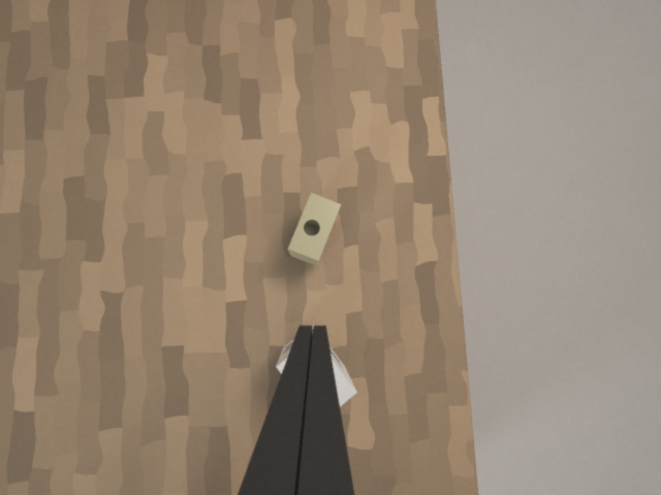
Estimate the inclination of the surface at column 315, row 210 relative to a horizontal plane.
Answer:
0°.
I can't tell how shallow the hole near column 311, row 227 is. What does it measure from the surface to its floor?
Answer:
24 millimeters.
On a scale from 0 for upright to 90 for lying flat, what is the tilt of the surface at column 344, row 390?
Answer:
90°.
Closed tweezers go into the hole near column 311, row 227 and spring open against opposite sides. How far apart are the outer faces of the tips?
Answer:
16 millimeters.
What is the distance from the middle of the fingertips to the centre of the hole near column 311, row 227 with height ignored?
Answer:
79 millimeters.
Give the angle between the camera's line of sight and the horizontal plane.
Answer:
83°.
